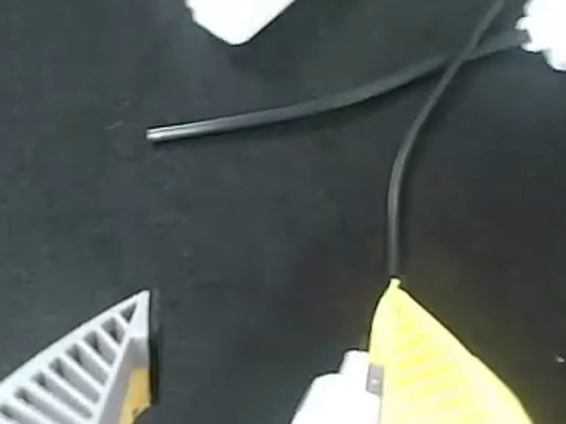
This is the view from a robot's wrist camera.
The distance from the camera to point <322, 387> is 20.2cm.
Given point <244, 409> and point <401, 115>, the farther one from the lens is point <401, 115>.
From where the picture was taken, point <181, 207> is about 21.6cm away.
